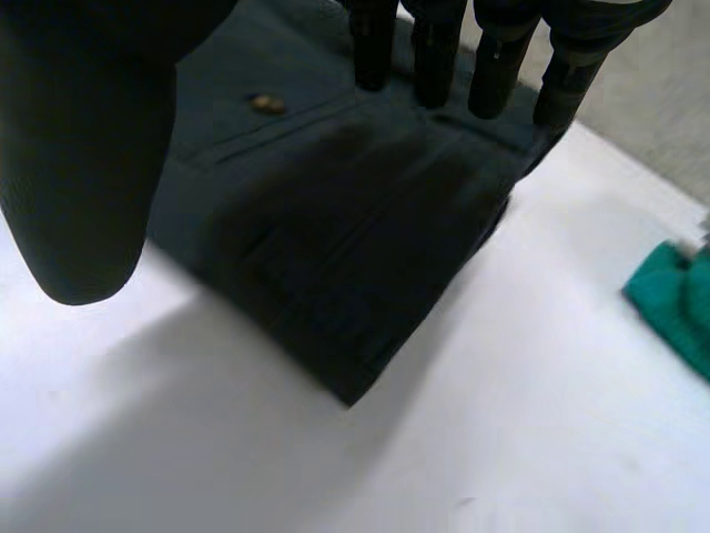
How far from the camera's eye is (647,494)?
0.613ft

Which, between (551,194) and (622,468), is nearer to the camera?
(622,468)

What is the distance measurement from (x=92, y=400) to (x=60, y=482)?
0.022m

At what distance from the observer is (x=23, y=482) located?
0.111 m

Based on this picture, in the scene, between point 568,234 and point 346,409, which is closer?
point 346,409

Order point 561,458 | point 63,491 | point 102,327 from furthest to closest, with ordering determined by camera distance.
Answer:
point 561,458 → point 102,327 → point 63,491

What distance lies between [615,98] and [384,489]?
0.601 metres

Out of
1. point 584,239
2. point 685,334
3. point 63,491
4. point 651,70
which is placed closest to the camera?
point 63,491

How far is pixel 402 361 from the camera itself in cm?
18.1

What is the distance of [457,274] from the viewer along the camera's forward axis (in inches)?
9.16

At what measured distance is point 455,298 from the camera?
21.9 cm

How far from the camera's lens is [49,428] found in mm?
120

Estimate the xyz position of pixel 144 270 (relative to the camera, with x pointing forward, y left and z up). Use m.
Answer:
(0.164, 0.078, -0.003)

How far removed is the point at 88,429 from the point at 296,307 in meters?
0.072

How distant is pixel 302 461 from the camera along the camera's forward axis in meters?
0.140

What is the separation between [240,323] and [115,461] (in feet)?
0.196

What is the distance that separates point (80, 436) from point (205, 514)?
41 millimetres

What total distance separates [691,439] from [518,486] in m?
0.125

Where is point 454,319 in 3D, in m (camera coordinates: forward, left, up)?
(0.211, -0.050, -0.027)

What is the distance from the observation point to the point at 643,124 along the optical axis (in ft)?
1.814

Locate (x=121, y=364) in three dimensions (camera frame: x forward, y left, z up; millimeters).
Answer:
(138, 73, -32)

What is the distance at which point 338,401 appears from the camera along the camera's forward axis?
159 millimetres
